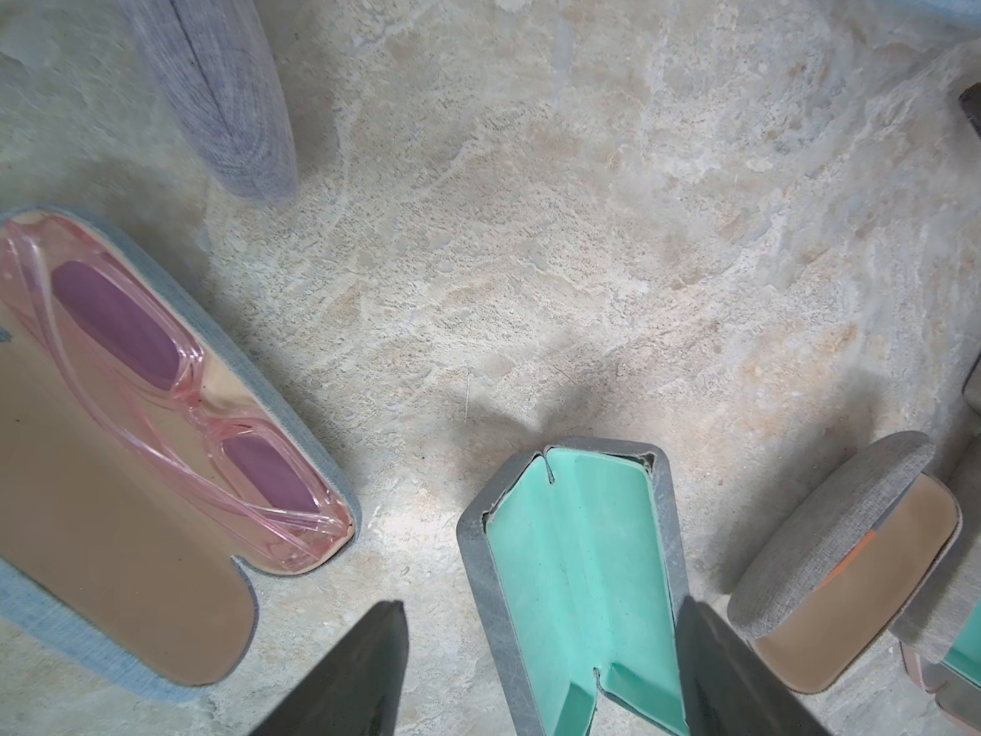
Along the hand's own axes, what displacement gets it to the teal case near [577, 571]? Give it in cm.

right 1.8, down 11.3, forward 10.5

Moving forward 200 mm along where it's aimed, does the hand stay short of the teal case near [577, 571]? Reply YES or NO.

NO.

